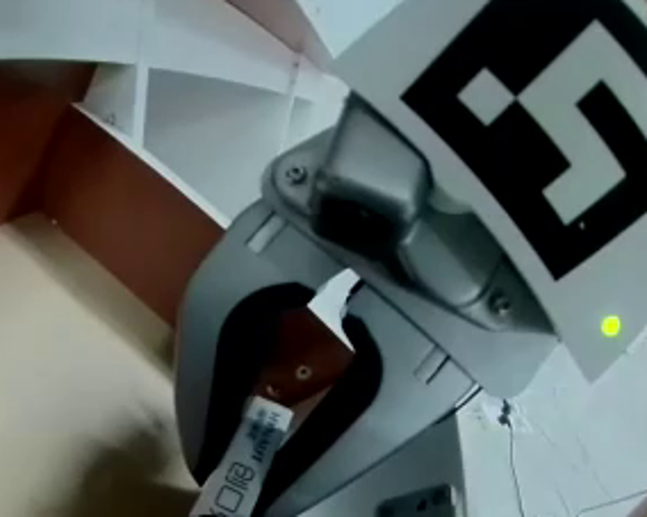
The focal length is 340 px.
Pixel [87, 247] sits 0.239 metres from the camera.
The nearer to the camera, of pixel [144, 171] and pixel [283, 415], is pixel [283, 415].
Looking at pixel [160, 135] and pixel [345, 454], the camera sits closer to pixel [345, 454].
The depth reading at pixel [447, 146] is 0.085 metres.
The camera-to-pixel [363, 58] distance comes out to 0.087 metres.
